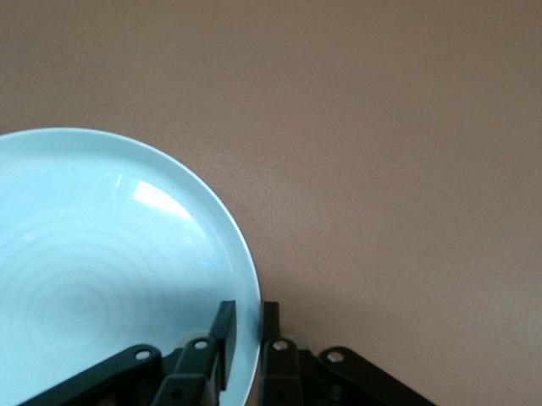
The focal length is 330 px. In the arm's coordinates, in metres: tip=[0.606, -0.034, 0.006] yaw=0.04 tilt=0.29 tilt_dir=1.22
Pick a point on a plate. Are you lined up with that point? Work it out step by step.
Plate: pixel (123, 254)
Spot straight below the gripper: (251, 323)
Offset right in the image ≈ -0.066 m
Offset up in the image ≈ 0.035 m
Image right, in the arm's axes = (cos(yaw), sin(yaw)) = (cos(0.04), sin(0.04)) = (0.999, 0.040)
Image up, in the arm's axes = (-sin(yaw), cos(yaw)) = (-0.040, 0.999)
Move = offset right · image right + offset up · image up = -0.066 · (0.999, 0.040) + 0.035 · (-0.040, 0.999) = (-0.067, 0.032) m
New position = tip + move = (0.606, -0.034) + (-0.067, 0.032) = (0.539, -0.002) m
Distance to move = √((-0.067)² + 0.032²) = 0.074 m
Lined up (within 0.02 m)? 0.074 ≥ 0.02, so no
